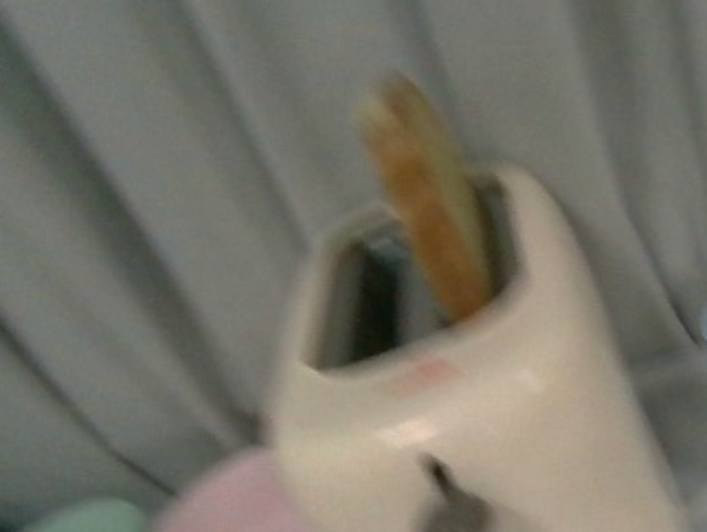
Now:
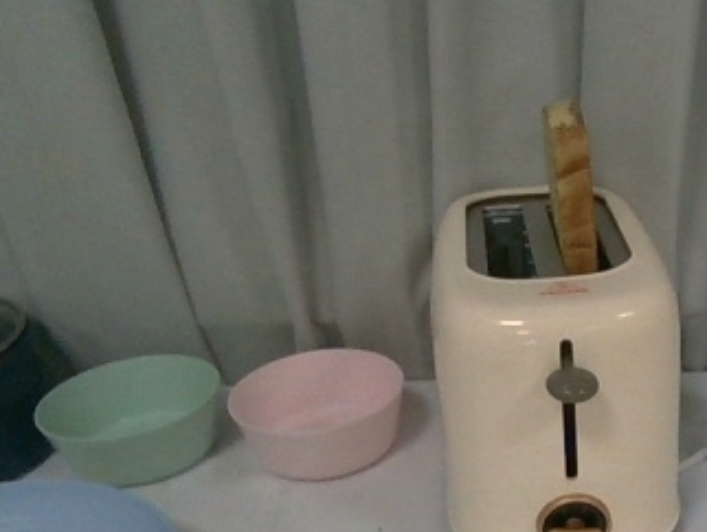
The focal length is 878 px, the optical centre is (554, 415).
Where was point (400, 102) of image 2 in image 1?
[214, 139]
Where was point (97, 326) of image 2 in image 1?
[9, 488]
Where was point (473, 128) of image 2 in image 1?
[314, 143]
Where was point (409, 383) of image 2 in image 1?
hidden
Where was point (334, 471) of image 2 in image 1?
out of view
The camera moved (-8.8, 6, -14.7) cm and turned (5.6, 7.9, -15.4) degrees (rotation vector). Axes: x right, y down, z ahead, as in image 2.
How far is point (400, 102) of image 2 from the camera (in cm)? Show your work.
Match in image 1: (214, 139)
Lens distortion: small
Without the rotation = (214, 139) rotated by (-5.6, -7.9, 15.4) degrees = (160, 119)
Disparity in x = 160 - 400 = -240 px
Pixels from centre = 160 - 554 = -394 px
Depth = (focal length * move right - pixels from centre * move ahead) / disparity = (878 * (-8.8) - (-394) * (-14.7)) / (-240) = (-7726.4 - 5791.8) / (-240) = -13518.2 / (-240) = 56.3 cm
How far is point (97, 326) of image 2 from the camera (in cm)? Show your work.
Match in image 1: (9, 488)
Lens distortion: small
Without the rotation = (9, 488) rotated by (-5.6, -7.9, 15.4) degrees = (-190, 405)
Disparity in x = -190 - 97 = -287 px
Pixels from centre = -190 - 554 = -744 px
Depth = (focal length * move right - pixels from centre * move ahead) / disparity = (878 * (-8.8) - (-744) * (-14.7)) / (-287) = (-7726.4 - 10936.8) / (-287) = -18663.2 / (-287) = 65.0 cm
